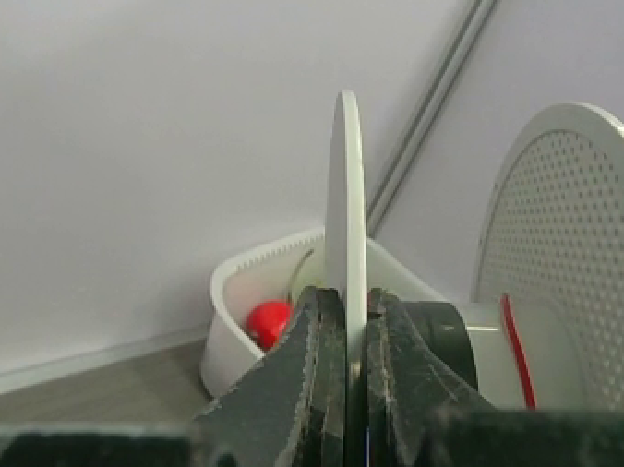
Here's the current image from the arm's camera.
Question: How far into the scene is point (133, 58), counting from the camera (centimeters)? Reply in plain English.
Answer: The distance from the camera to point (133, 58) is 70.4 cm.

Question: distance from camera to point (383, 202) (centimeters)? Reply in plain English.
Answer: Point (383, 202) is at a depth of 110.7 cm.

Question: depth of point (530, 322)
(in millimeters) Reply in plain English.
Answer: Point (530, 322) lies at roughly 205 mm from the camera.

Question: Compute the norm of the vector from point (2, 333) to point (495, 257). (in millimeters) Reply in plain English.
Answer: The distance separating point (2, 333) and point (495, 257) is roughly 729 mm.

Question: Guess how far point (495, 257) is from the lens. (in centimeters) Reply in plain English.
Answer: Point (495, 257) appears at a camera distance of 23.4 cm.

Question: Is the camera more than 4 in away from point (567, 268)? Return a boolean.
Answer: True

